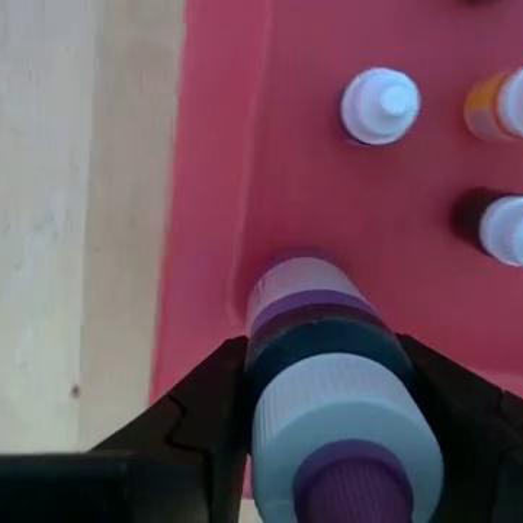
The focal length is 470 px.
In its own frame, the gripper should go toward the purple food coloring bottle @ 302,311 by 0.4 cm to the left and 1.8 cm up.
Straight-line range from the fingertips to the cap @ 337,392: 4.7 cm.
